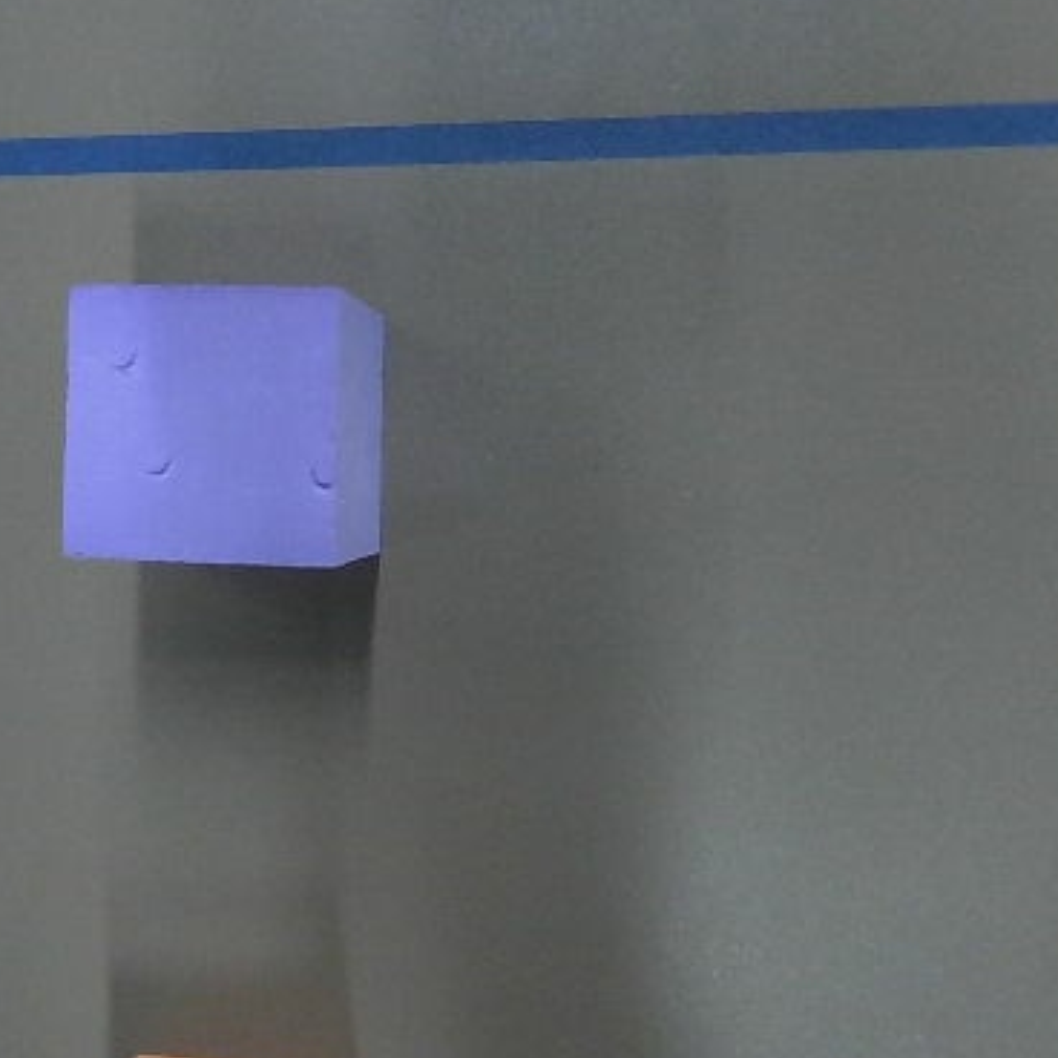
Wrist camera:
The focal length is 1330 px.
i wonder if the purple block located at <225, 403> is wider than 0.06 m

yes

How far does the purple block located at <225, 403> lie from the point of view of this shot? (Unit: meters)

about 0.284 m

